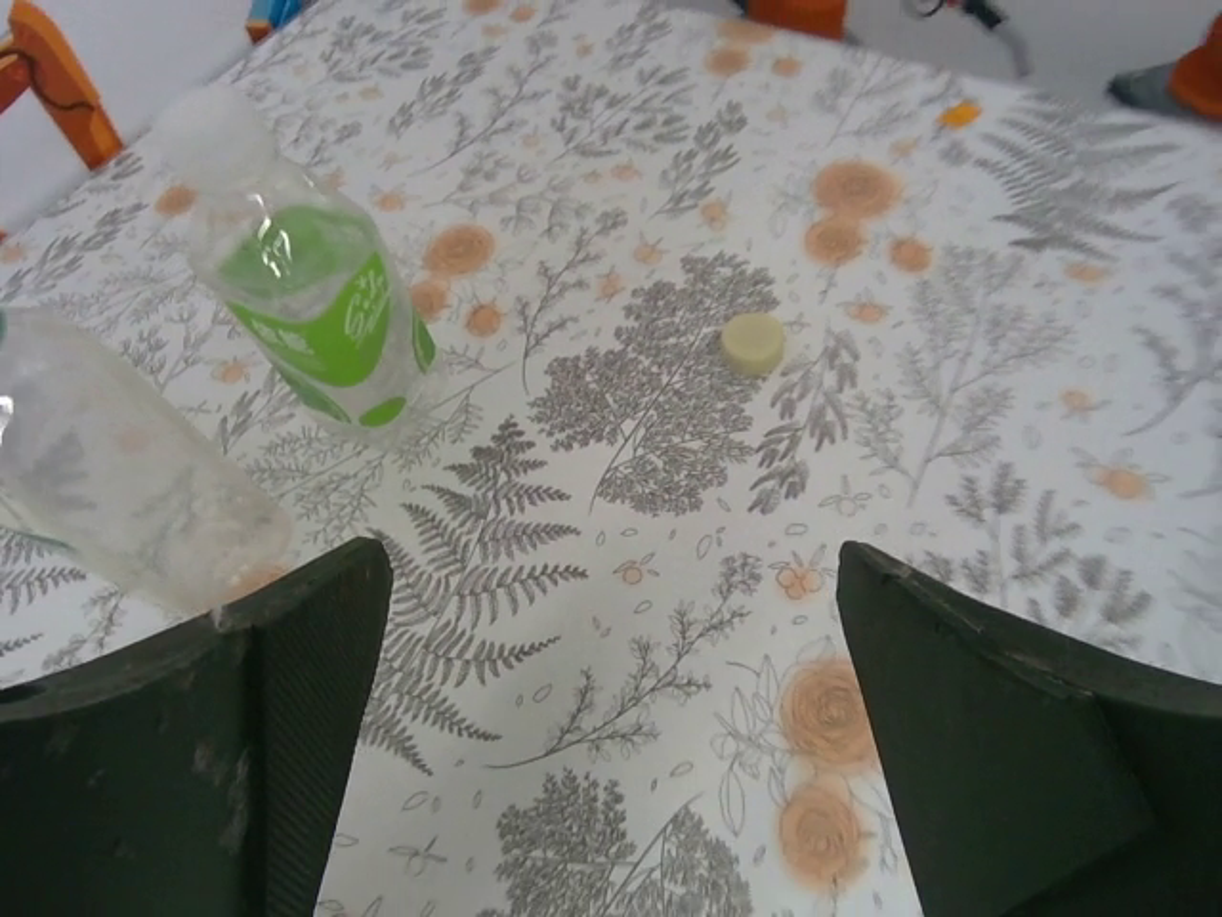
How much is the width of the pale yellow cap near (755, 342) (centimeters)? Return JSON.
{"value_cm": 3.0}
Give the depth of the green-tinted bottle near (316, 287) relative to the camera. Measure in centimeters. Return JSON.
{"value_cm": 26.8}
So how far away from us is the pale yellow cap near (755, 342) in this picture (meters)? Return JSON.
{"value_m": 0.351}
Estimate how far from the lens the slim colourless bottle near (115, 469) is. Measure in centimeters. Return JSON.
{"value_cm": 24.6}
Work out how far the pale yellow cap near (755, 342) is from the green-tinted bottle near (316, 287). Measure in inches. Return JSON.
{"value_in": 7.6}
